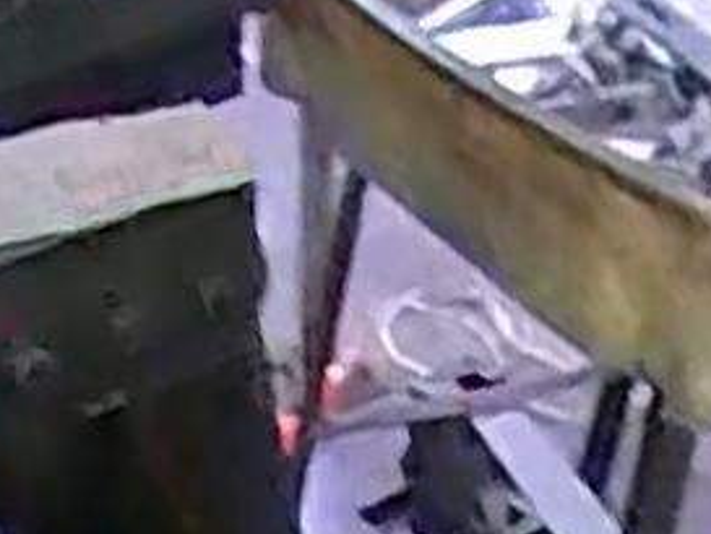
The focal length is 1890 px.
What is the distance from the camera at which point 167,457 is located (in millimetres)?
1771

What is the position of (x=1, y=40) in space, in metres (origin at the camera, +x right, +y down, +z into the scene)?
(-0.205, -0.131, 1.096)

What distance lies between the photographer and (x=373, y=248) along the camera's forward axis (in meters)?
2.114

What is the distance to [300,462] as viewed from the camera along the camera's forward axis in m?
1.830

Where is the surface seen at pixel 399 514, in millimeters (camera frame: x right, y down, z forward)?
(44, 247, 1886)

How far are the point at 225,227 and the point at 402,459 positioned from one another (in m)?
0.764

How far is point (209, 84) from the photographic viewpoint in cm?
124.4

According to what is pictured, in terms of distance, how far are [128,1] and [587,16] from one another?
30.0cm

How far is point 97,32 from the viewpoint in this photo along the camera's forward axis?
113.9cm

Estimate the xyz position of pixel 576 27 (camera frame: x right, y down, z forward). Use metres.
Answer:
(0.142, -0.153, 1.225)

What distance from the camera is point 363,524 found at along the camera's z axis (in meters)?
1.854

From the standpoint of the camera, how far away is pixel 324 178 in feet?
4.951

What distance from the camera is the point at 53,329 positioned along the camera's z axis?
105.6 centimetres

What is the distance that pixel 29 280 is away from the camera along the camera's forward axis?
103.1 cm
